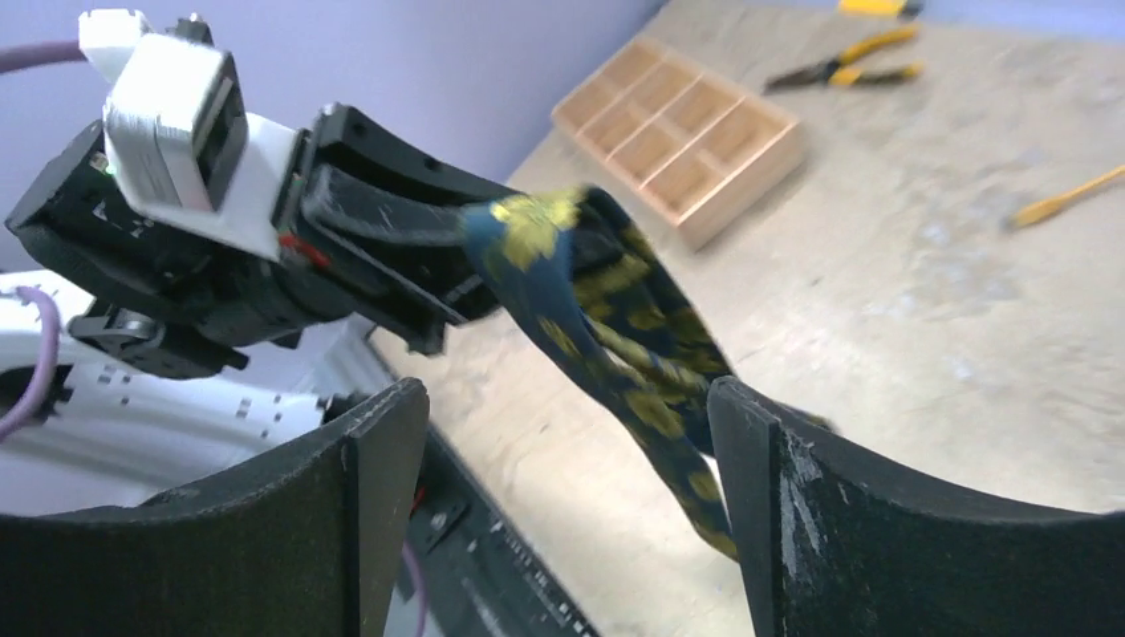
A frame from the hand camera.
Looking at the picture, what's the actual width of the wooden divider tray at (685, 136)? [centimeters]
16.1
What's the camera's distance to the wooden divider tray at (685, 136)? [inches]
27.2
